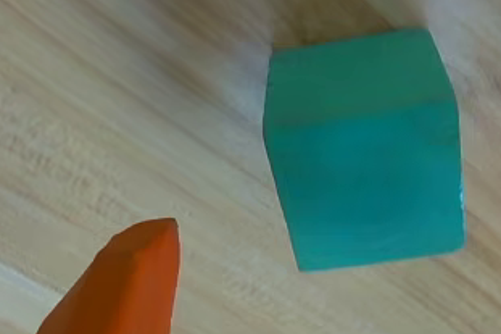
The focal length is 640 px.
How much is the width of the green cube at (363, 144)?
[A] 89 mm [B] 134 mm [C] 59 mm [D] 40 mm
Answer: D
